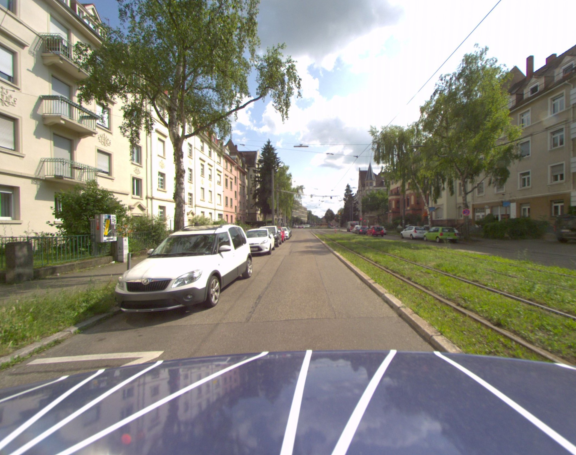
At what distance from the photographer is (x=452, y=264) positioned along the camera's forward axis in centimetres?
867

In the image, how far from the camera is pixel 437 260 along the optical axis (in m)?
10.6

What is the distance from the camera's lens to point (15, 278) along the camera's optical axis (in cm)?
716

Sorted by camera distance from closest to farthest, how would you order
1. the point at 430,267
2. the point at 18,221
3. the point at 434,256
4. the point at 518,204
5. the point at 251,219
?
the point at 430,267, the point at 434,256, the point at 18,221, the point at 518,204, the point at 251,219

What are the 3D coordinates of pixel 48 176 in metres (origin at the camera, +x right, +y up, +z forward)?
(-12.55, 2.69, 14.34)

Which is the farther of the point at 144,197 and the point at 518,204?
the point at 518,204

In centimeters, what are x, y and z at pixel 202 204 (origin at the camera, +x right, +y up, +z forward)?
(-1120, 310, 3413)

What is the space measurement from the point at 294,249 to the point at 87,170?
13.0 meters

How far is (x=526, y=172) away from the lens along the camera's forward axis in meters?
23.9

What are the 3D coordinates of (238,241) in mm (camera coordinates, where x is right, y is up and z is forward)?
(-1358, -405, 7165)

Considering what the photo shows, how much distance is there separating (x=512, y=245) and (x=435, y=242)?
5.73 meters

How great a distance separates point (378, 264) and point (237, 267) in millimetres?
5607

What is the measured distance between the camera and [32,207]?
13.6 meters

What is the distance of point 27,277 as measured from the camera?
741 centimetres

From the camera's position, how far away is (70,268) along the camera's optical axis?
873 cm

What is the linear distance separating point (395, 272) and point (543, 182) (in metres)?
26.4

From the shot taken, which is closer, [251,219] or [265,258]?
[265,258]

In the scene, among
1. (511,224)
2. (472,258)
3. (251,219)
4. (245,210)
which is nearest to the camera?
(472,258)

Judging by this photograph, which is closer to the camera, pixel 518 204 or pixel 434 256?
pixel 434 256

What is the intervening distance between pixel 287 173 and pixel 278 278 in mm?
50816

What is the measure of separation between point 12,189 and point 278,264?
1300 cm

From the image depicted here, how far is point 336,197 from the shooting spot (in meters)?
44.1

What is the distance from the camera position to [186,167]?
98.2 ft
